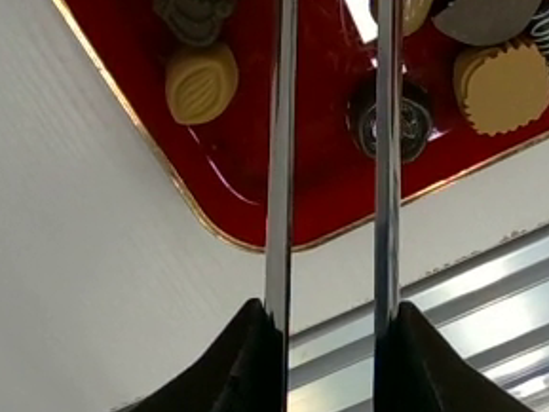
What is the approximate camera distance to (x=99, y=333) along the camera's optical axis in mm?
286

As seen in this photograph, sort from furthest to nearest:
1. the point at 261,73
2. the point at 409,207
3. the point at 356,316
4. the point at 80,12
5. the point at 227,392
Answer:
the point at 356,316 → the point at 409,207 → the point at 261,73 → the point at 80,12 → the point at 227,392

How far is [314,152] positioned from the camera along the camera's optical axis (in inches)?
9.87

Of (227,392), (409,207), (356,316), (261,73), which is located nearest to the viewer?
(227,392)

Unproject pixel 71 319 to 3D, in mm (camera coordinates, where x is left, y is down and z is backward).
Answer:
(75, 42, -283)

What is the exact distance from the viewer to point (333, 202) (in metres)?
0.253

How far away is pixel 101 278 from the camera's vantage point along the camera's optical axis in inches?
10.83

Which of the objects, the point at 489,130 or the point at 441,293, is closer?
the point at 489,130

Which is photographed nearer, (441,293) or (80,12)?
(80,12)

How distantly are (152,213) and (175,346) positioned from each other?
0.058m

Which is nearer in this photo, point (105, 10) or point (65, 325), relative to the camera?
point (105, 10)

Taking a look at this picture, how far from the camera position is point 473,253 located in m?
0.274

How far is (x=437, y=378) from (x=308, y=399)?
0.682 feet

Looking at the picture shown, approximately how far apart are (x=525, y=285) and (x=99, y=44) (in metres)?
0.176

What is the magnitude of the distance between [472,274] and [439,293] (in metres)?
0.014

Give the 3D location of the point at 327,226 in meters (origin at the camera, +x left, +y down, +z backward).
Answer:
(-0.018, 0.007, -0.254)

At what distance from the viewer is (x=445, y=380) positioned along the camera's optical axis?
101mm

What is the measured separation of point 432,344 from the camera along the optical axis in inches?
4.68

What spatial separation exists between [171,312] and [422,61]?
0.425ft

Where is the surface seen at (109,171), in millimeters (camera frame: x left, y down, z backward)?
(55, -11, -256)

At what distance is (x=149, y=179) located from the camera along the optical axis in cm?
25.8

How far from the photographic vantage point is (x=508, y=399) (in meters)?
0.096

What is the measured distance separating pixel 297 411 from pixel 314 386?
0.57 inches
